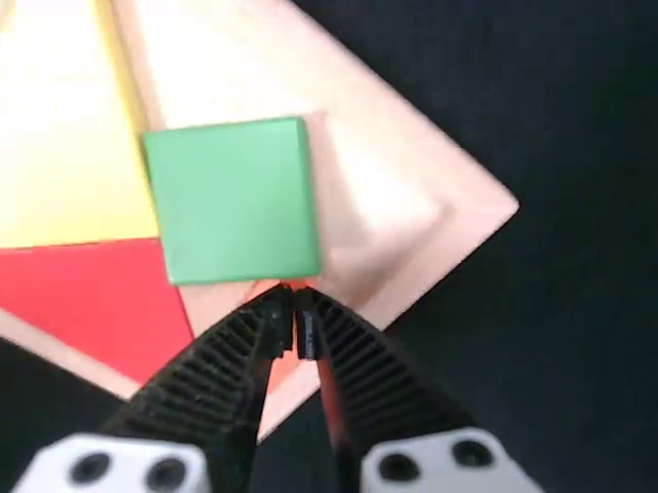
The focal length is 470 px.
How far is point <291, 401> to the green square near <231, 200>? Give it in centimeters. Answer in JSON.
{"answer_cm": 8}
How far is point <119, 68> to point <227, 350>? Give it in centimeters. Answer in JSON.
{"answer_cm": 7}
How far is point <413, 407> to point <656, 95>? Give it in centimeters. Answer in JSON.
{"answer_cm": 9}
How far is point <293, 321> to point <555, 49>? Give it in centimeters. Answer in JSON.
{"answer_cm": 9}
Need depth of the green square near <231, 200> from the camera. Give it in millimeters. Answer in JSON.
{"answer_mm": 116}
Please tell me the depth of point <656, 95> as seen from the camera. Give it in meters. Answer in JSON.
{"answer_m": 0.11}
